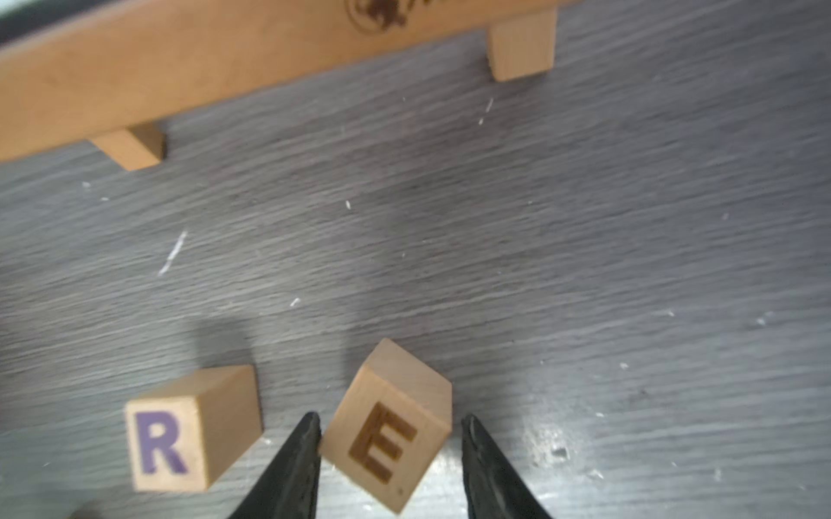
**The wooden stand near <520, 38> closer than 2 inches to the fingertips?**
Nope

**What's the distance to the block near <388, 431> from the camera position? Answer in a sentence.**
The camera is separated from the block near <388, 431> by 3.2 inches.

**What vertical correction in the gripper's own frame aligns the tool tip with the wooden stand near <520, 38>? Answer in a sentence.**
The up/down offset of the wooden stand near <520, 38> from the tool axis, in the gripper's frame, is 4.1 inches up.

